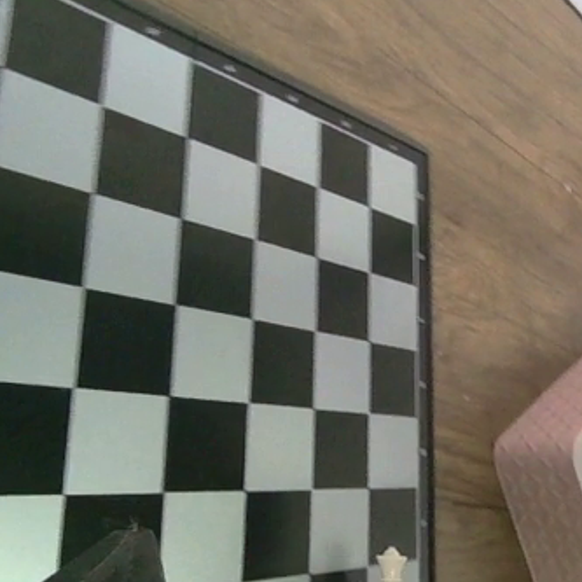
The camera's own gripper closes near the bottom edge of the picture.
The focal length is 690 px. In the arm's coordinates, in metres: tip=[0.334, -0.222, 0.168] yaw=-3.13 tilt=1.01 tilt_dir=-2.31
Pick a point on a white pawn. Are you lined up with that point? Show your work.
White pawn: pixel (392, 561)
Where the gripper would land, going straight down: (10, 525)
Gap right in the picture ~ 0.141 m
Gap up in the picture ~ -0.020 m
Picture right, in the arm's axes = (cos(yaw), sin(yaw)) = (cos(-3.13), sin(-3.13)) = (-1.000, -0.012)
Picture up, in the arm's axes = (-sin(yaw), cos(yaw)) = (0.012, -1.000)
Move = gap right * picture right + gap up * picture up = 0.141 * (-1.000, -0.012) + (-0.020) * (0.012, -1.000) = (-0.141, 0.018) m
New position = tip + move = (0.334, -0.222) + (-0.141, 0.018) = (0.193, -0.204) m
Distance to move = sqrt((-0.141)**2 + 0.018**2) = 0.142 m
Lined up (within 0.02 m)? 0.142 >= 0.02, so no
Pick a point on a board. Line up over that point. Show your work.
Board: pixel (182, 355)
Where the gripper would land, going straight down: (10, 525)
Gap right in the picture ~ 0.050 m
Gap up in the picture ~ 0.055 m
Picture right, in the arm's axes = (cos(yaw), sin(yaw)) = (cos(-3.13), sin(-3.13)) = (-1.000, -0.012)
Picture up, in the arm's axes = (-sin(yaw), cos(yaw)) = (0.012, -1.000)
Move = gap right * picture right + gap up * picture up = 0.050 * (-1.000, -0.012) + 0.055 * (0.012, -1.000) = (-0.049, -0.056) m
New position = tip + move = (0.334, -0.222) + (-0.049, -0.056) = (0.285, -0.278) m
Distance to move = sqrt((-0.049)**2 + (-0.056)**2) = 0.074 m
Lined up before the move (within 0.02 m)? 0.074 >= 0.02, so no
